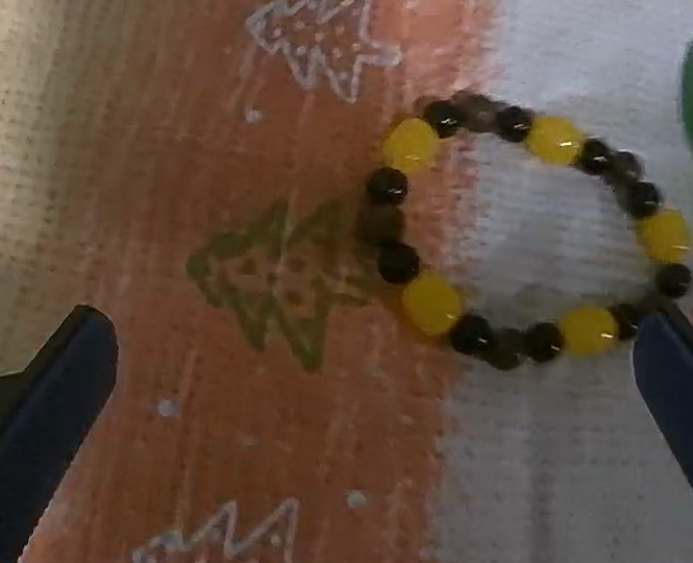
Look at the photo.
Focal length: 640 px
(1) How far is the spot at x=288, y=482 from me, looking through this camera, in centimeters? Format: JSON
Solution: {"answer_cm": 13.8}
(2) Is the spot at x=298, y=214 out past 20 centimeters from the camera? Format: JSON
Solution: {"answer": false}
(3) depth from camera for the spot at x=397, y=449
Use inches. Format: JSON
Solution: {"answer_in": 5.6}
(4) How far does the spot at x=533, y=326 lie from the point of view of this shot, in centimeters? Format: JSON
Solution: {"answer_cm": 15.0}
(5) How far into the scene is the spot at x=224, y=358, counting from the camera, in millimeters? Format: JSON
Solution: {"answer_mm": 144}
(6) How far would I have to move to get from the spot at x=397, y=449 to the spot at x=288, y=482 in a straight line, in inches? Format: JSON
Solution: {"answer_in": 1.0}
